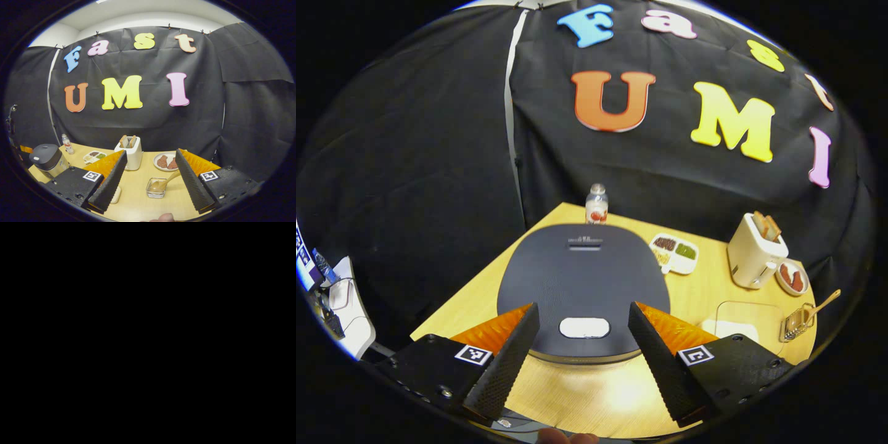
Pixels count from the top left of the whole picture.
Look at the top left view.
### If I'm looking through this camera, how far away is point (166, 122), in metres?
Roughly 0.818 m.

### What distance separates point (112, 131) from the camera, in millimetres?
Maybe 818 mm.

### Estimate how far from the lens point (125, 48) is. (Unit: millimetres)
I'd say 764 mm.

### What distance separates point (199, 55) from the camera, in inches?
Roughly 29.3 in from the viewpoint.

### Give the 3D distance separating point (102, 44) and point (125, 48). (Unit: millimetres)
Around 288 mm, point to point.

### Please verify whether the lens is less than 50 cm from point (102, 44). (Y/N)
N

